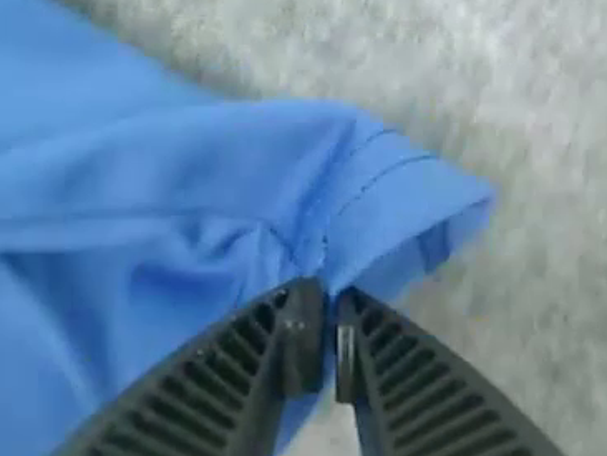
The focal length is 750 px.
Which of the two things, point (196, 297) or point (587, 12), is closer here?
point (196, 297)

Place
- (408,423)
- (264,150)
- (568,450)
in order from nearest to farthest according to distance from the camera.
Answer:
(408,423)
(264,150)
(568,450)

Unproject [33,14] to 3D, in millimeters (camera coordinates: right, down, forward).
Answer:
(-59, -47, 169)

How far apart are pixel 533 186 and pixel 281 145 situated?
81 mm

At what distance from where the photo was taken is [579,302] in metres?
0.208

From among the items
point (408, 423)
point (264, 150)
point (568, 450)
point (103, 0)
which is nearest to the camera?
point (408, 423)

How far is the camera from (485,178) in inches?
7.94

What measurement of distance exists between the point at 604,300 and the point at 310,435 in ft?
0.297

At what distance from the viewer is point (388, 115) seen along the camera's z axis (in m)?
0.197

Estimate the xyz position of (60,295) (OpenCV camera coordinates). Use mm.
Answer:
(-54, 15, 174)

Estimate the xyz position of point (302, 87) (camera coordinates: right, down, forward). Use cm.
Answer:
(0.0, -3.7, 19.4)

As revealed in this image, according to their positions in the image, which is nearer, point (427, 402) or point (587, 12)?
point (427, 402)

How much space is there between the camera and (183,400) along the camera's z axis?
0.105 metres

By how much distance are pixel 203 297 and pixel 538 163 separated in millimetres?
98

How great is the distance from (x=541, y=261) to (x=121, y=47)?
4.88 inches

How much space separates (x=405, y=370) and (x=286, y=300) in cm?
2.7

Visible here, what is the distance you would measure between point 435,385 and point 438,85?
11.3 centimetres

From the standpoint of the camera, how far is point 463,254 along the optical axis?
0.203 metres

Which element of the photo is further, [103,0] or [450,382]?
[103,0]

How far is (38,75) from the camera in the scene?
6.60 inches

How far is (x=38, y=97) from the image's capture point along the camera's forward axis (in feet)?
0.547

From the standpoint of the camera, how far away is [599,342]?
0.690 feet

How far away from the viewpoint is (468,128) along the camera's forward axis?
0.200 metres
